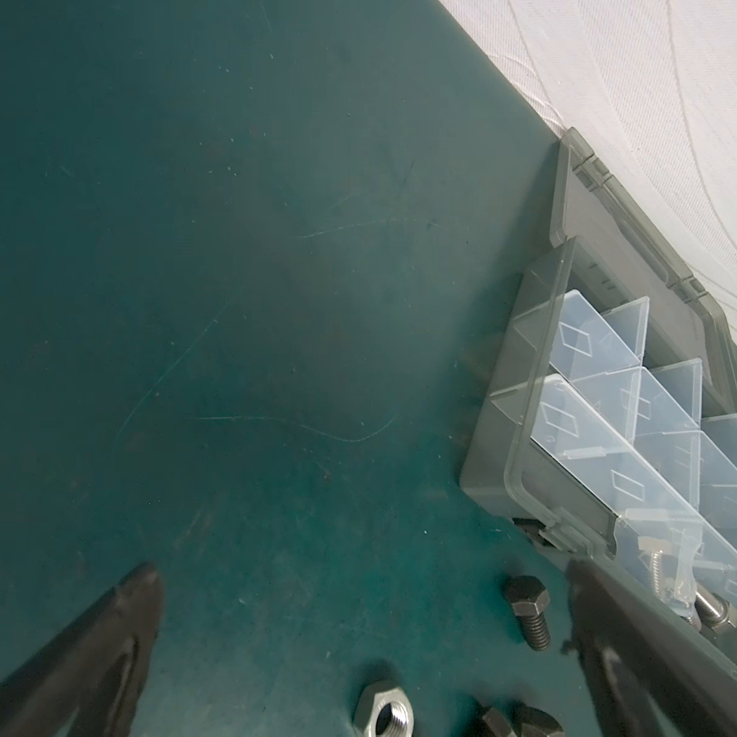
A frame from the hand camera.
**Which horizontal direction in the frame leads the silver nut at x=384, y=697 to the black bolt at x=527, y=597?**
right

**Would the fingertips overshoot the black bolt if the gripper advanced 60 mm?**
No.

